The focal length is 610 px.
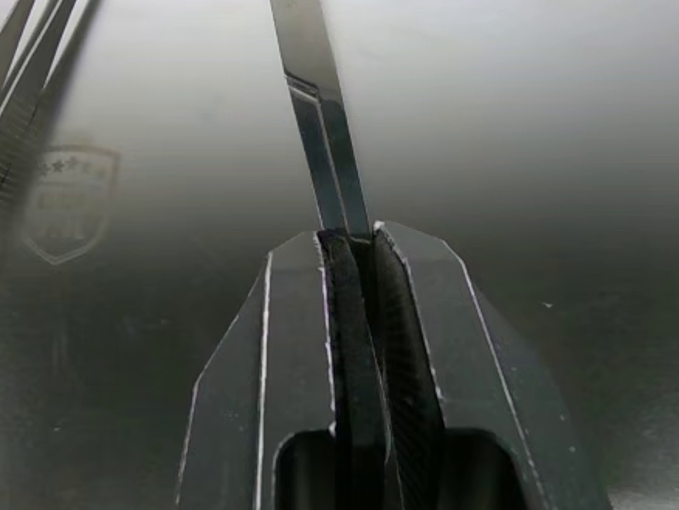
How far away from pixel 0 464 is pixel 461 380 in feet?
0.27

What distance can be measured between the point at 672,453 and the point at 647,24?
0.275 feet

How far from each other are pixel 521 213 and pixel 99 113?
0.287ft

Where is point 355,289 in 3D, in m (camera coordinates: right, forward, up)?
(0.002, 0.083, -0.005)

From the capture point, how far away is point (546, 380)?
0.07 metres

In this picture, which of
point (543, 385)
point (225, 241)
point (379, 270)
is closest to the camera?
point (543, 385)

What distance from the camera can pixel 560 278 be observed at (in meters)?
0.11

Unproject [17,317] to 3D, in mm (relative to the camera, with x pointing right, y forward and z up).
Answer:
(-60, 110, -12)

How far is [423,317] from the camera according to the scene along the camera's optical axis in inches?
2.78

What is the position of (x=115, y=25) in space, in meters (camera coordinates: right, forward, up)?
(-0.051, 0.132, 0.053)

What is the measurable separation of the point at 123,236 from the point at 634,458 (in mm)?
95

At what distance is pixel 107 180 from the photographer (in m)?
0.12

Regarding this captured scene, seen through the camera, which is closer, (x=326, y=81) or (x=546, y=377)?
(x=546, y=377)

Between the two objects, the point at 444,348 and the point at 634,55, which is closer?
the point at 444,348

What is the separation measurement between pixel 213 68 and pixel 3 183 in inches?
1.97

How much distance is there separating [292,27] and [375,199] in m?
0.04

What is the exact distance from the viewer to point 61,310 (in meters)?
0.11

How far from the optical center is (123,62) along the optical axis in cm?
12.8

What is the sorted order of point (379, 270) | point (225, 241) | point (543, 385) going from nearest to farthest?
point (543, 385)
point (379, 270)
point (225, 241)

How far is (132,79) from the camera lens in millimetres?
126

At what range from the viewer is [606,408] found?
10.4 centimetres

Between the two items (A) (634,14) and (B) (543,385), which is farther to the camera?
(A) (634,14)

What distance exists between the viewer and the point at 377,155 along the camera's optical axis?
0.378 feet
